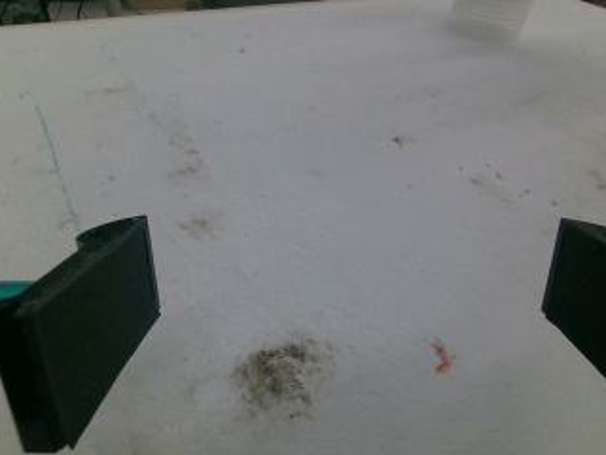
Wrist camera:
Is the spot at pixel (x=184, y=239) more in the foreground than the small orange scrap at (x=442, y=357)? nope
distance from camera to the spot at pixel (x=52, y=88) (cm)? 25.2
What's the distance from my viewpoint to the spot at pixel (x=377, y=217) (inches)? 7.4
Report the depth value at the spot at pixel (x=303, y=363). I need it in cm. 13.2
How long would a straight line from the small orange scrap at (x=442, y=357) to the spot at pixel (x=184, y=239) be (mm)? 107
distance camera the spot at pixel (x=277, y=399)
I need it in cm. 12.3
